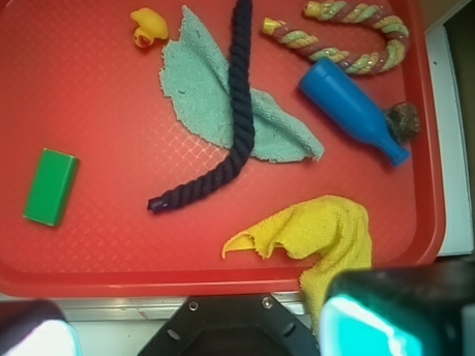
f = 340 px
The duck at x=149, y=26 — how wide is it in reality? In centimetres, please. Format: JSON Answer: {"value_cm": 3}
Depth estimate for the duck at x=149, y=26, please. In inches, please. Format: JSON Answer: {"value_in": 12}
